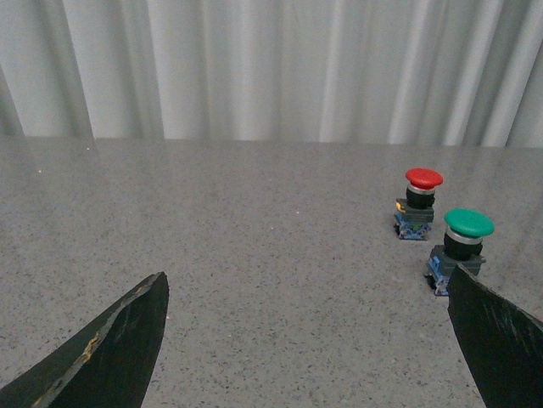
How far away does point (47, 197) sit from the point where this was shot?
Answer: Approximately 0.463 metres.
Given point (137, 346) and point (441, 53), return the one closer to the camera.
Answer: That would be point (137, 346).
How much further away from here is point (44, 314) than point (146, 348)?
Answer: Looks like 0.198 metres.
